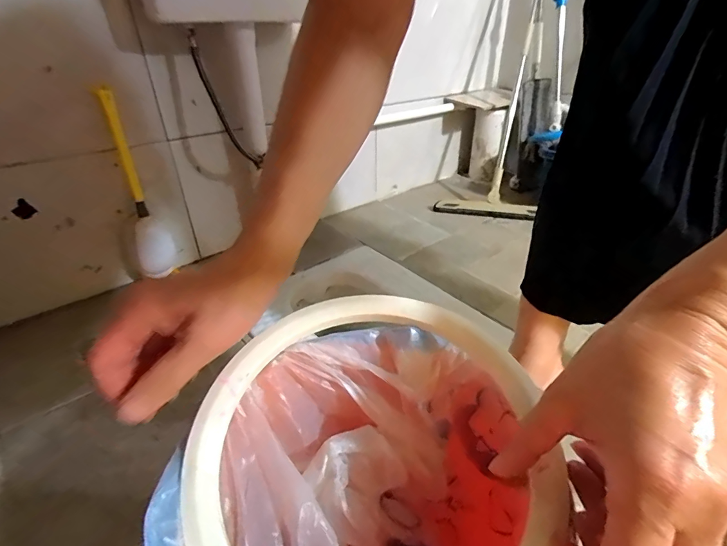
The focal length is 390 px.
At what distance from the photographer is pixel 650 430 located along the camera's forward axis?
0.536ft

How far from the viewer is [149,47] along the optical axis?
756mm

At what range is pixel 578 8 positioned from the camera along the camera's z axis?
3.582 ft

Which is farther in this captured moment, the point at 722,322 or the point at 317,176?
the point at 317,176

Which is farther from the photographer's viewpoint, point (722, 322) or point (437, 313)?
point (437, 313)

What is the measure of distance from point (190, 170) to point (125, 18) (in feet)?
0.98

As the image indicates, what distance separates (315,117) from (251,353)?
0.601ft

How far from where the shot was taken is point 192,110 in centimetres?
83.3

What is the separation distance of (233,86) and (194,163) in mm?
194

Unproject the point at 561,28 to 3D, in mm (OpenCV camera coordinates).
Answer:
(573, -707, 1123)

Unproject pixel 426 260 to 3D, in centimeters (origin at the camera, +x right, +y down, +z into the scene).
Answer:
(16.0, -3.2, 98.6)

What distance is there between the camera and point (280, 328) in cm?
29.9

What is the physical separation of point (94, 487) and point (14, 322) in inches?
18.13

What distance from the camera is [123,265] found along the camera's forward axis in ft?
2.92

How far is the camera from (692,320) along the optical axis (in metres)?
0.18

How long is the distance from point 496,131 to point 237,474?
1333 mm

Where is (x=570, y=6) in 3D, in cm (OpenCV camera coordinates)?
(58.3, -75.0, 109.3)

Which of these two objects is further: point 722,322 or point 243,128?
point 243,128

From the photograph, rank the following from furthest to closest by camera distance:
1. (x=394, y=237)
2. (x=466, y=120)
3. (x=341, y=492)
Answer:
(x=466, y=120) → (x=394, y=237) → (x=341, y=492)

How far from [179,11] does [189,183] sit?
341mm

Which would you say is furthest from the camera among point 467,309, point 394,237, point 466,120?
point 466,120

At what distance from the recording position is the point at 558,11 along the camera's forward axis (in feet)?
3.70

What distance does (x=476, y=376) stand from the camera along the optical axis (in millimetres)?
295
